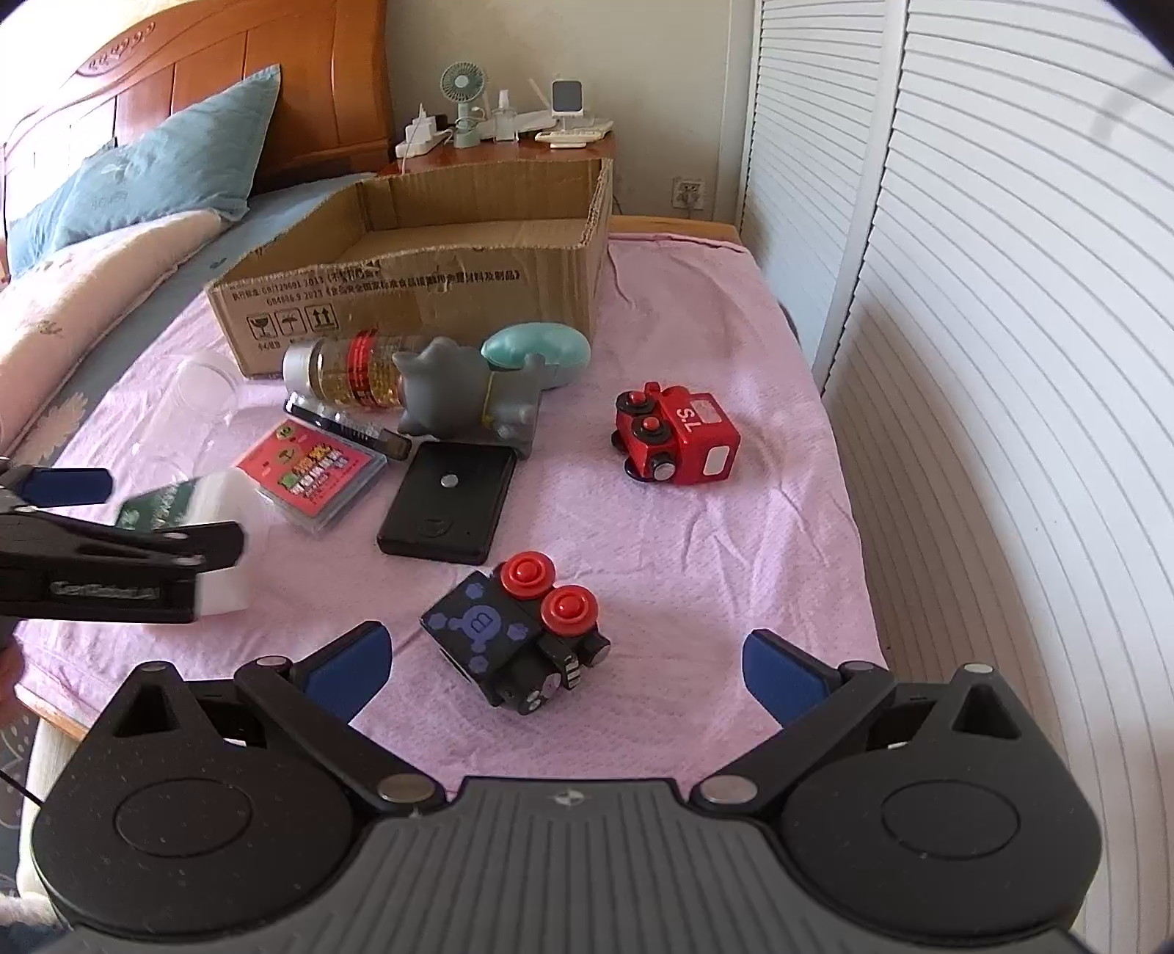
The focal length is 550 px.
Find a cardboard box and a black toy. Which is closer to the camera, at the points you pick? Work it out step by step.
Cardboard box: pixel (462, 253), depth ≈ 26.3 cm
Black toy: pixel (519, 634), depth ≈ 17.6 cm
Depths: 17.6 < 26.3
Answer: black toy
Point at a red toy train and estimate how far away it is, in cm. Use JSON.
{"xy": [674, 435], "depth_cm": 24.3}
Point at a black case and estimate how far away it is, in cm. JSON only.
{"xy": [434, 521], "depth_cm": 23.5}
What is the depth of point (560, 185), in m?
0.440
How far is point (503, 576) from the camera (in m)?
0.192
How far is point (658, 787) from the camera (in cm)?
5.8
